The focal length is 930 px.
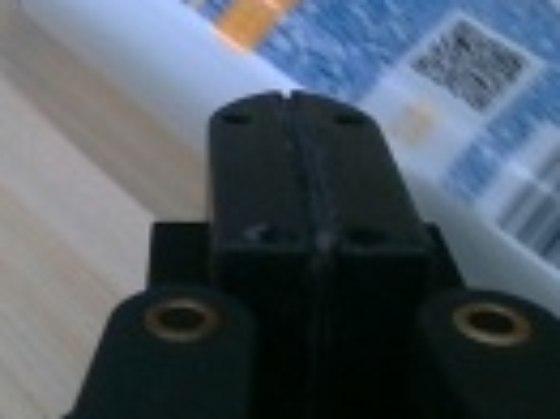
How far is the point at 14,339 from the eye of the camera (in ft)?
0.512

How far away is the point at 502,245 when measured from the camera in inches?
4.74

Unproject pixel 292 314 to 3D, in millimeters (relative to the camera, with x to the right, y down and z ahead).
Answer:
(1, 8, 77)

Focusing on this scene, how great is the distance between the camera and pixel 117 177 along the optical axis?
0.167 m

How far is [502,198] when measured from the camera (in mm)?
121

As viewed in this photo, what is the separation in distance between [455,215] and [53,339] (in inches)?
2.82

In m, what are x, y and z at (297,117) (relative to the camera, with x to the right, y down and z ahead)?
(0.002, -0.010, 0.097)

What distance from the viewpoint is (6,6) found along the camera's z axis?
187 mm

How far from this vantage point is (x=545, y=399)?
0.065m

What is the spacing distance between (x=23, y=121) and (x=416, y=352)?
121 mm

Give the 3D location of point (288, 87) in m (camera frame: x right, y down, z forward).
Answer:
(0.001, -0.018, 0.134)

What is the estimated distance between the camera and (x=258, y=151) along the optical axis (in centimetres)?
9.0

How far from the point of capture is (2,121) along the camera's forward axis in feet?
0.573

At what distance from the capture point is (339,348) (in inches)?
3.06

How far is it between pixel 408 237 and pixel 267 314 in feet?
0.043
